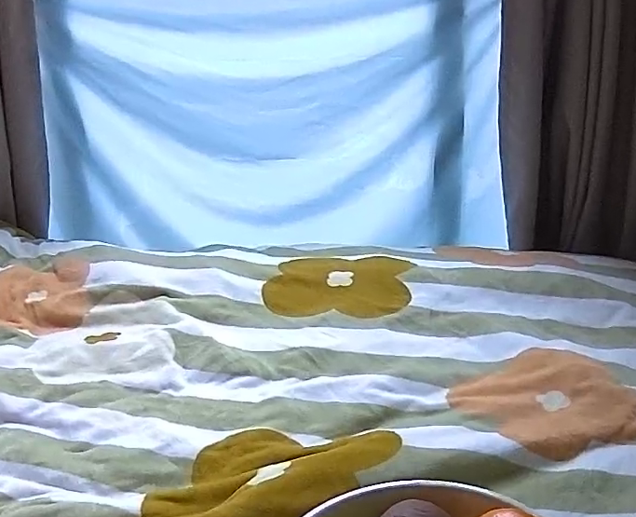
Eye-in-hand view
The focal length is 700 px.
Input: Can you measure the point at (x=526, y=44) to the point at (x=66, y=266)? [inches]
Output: Taking depth into account, the point at (x=526, y=44) and the point at (x=66, y=266) are 41.0 in apart.
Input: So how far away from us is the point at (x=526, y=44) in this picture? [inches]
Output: The range from the camera to the point at (x=526, y=44) is 54.1 in.
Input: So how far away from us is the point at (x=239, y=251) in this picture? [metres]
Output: The point at (x=239, y=251) sits 1.382 m from the camera.
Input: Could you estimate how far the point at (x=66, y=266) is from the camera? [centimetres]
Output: Measured from the camera, the point at (x=66, y=266) is 133.5 cm away.
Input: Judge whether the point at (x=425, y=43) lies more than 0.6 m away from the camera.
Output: Yes.
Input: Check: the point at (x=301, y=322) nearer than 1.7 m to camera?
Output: Yes.
